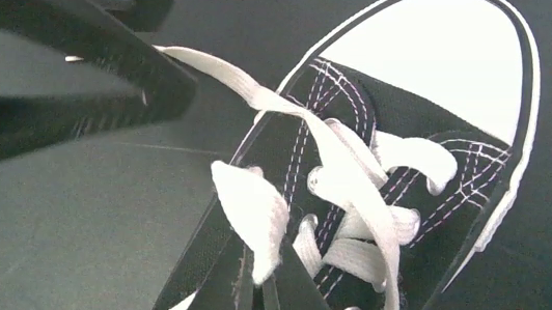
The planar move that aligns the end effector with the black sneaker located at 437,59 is 60 mm right and 29 mm up.
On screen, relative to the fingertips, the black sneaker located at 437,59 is higher.
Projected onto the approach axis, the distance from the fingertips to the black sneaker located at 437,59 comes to 59 mm.
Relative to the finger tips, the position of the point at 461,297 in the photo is lower.
